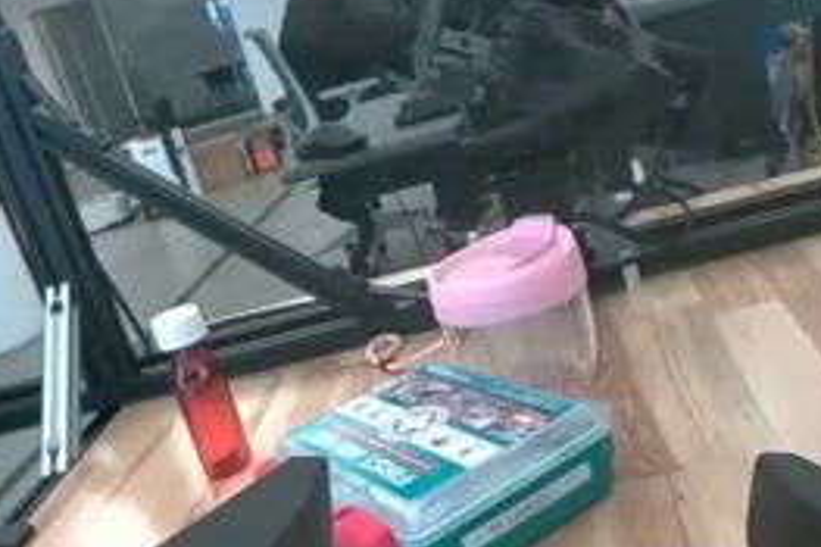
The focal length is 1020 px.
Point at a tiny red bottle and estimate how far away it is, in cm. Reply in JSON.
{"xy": [179, 329], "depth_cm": 61.3}
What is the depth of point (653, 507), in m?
0.47
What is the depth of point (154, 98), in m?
4.54
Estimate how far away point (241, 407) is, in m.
0.74
